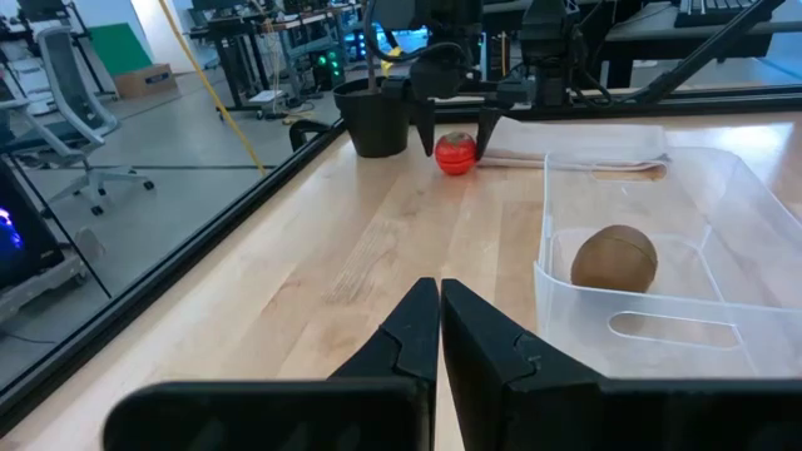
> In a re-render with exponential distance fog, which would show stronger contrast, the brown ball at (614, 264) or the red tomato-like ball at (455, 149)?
the brown ball
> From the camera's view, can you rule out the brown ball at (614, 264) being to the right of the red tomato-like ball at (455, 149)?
no
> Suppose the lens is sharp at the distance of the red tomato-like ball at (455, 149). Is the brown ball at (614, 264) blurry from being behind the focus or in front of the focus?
in front of the focus
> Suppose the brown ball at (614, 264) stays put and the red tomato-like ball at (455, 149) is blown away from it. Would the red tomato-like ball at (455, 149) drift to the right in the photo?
no
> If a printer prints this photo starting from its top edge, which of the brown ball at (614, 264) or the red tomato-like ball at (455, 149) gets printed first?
the red tomato-like ball
